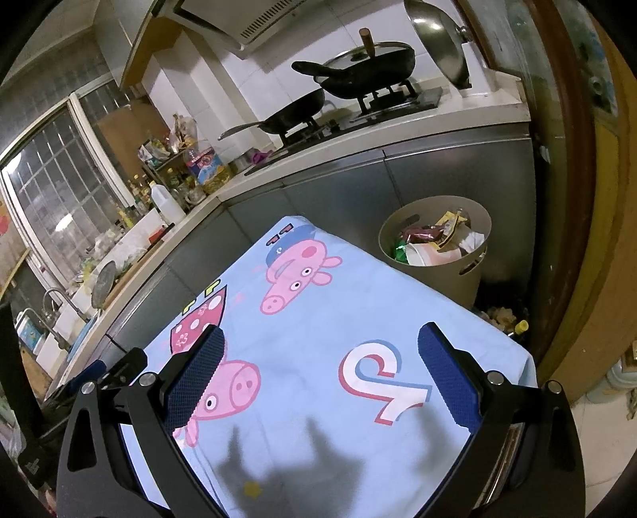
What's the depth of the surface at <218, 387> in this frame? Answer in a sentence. Looking through the camera, the surface at <218, 387> is about 32.4cm away.
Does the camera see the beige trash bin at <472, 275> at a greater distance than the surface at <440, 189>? No.
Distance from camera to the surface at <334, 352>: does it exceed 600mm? No.
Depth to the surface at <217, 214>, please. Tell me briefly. The depth of the surface at <217, 214> is 100.2cm.
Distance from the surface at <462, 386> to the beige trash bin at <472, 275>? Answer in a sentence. A straight line from the beige trash bin at <472, 275> to the surface at <462, 386> would be 35.3cm long.
